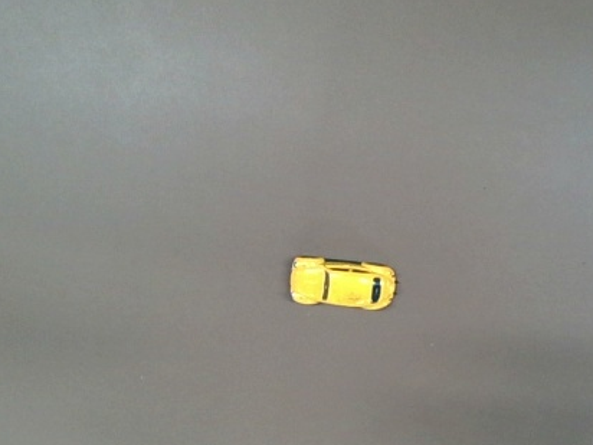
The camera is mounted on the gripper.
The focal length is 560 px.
The point at (298, 401) sits 23.3 inches from the camera.
From the lens, the point at (75, 143) is about 23.3 inches away.
The camera's distance to the point at (587, 222) comes out to 21.6 inches.
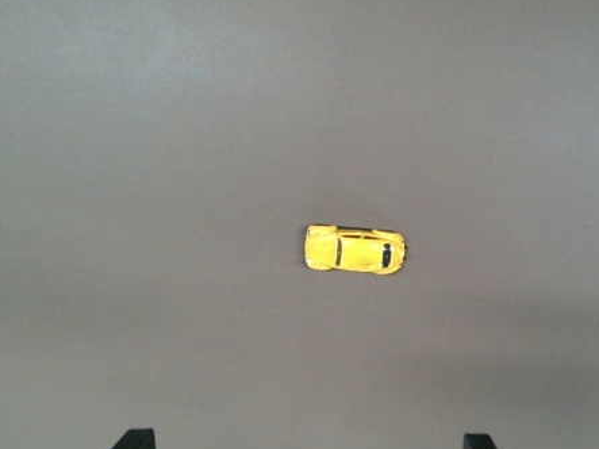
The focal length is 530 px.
The point at (191, 425) sits 24.6 inches from the camera.
From the lens, the point at (196, 238) is about 23.2 inches away.
The camera's distance to the point at (245, 160) comes out to 22.5 inches.
